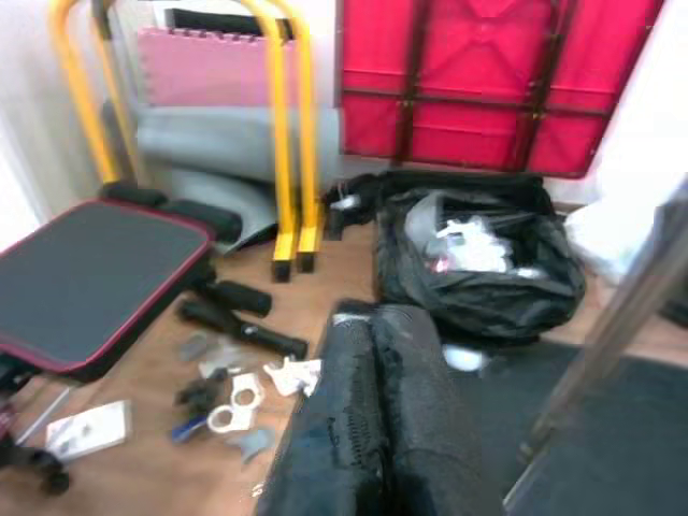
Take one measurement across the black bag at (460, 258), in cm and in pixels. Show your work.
Physical span ≈ 47.7 cm
Opposite edges: (377, 256), (578, 262)
Span in the image = √((578 - 377)² + (262 - 256)²) = 201 px
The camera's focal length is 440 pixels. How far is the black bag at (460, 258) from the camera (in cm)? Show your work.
Distance = focal length · physical span / span in the image = 440 · 47.7 / 201 = 104.4 cm
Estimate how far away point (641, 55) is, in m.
1.19
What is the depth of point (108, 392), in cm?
95.9
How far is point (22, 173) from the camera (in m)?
0.98
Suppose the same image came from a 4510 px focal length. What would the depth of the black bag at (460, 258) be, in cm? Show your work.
Distance = focal length · physical span / span in the image = 4510 · 47.7 / 201 = 1070.3 cm
